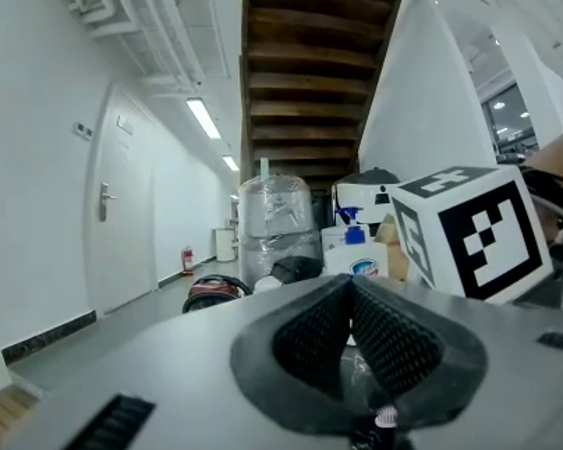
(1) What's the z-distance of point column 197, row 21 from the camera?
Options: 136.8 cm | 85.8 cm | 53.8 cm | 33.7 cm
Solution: 136.8 cm
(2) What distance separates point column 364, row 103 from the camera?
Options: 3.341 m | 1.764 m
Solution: 1.764 m
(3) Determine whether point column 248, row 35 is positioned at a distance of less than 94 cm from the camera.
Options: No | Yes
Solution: No
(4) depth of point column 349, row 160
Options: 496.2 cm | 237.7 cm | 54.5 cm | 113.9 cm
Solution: 237.7 cm
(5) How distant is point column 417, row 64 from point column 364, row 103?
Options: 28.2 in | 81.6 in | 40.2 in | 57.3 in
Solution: 28.2 in
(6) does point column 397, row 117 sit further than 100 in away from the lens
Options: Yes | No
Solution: No
